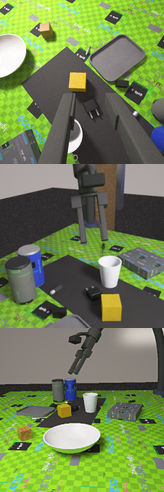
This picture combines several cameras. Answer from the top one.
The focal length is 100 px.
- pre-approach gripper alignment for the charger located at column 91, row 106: right: 14 millimeters and down: 94 millimeters
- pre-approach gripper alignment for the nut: left: 27 millimeters and down: 208 millimeters
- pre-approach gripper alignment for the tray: right: 103 millimeters and up: 22 millimeters
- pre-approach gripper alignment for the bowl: left: 269 millimeters and up: 31 millimeters
